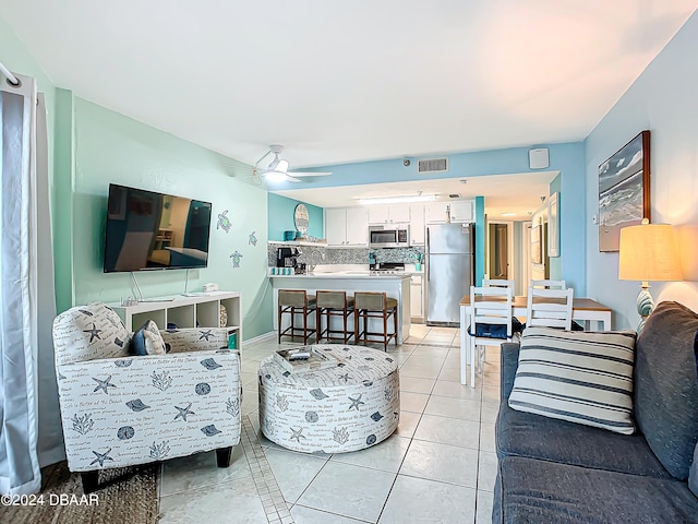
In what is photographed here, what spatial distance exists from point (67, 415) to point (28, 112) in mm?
1507

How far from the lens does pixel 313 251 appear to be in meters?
7.30

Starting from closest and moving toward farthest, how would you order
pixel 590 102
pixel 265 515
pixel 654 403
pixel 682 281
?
pixel 654 403
pixel 265 515
pixel 682 281
pixel 590 102

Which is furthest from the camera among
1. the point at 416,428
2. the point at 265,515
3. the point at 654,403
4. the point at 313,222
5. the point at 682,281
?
the point at 313,222

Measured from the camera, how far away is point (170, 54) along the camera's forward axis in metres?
2.43

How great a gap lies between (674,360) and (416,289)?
5417 mm

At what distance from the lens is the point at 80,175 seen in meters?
3.09

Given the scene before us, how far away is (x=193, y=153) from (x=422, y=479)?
3.84m

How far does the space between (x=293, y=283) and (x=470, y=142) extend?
3019 millimetres

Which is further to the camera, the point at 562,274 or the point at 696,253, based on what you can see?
the point at 562,274

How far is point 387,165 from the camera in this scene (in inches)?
199

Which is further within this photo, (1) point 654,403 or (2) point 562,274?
(2) point 562,274

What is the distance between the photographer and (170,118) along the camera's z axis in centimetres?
354

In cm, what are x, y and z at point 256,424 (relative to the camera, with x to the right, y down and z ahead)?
(-65, 114, 276)

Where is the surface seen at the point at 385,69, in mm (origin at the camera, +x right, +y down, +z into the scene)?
(243, -1281, 2617)

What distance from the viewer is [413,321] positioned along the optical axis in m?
6.90

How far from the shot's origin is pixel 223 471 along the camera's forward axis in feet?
7.05

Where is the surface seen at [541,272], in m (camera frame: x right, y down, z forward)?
(3.93, 0.21, 8.03)

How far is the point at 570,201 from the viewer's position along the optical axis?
4332 mm

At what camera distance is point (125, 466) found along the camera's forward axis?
2.04 metres

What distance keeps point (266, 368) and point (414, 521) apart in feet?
4.24

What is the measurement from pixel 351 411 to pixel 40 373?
1779 millimetres

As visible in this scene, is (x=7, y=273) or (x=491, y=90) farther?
(x=491, y=90)
